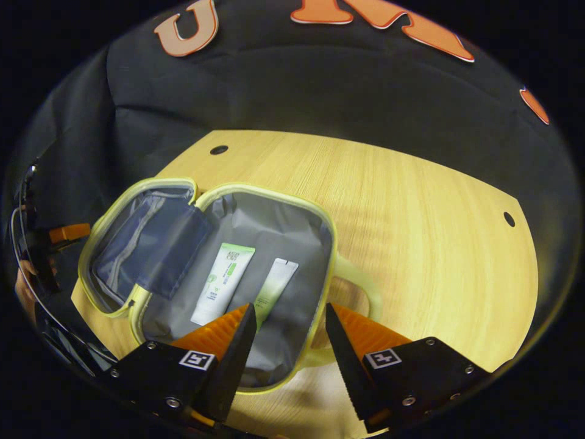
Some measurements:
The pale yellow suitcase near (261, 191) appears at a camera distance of 11.0 in.
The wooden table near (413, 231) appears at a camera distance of 11.7 in.
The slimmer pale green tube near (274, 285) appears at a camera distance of 9.8 in.
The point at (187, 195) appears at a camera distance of 12.1 in.
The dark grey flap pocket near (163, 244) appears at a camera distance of 8.6 in.
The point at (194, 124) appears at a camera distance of 22.7 in.
